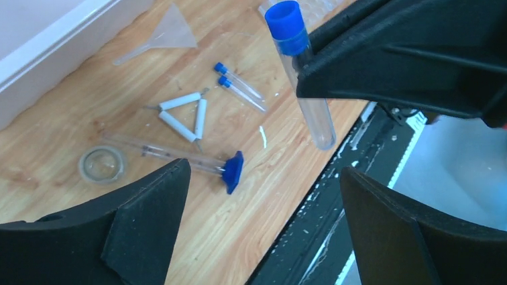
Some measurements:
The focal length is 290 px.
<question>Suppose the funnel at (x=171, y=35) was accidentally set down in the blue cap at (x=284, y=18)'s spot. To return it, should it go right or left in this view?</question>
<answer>left</answer>
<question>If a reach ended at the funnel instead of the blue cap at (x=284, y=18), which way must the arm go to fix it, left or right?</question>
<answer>right</answer>
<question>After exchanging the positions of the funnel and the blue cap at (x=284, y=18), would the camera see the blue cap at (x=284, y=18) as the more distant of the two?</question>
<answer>yes</answer>
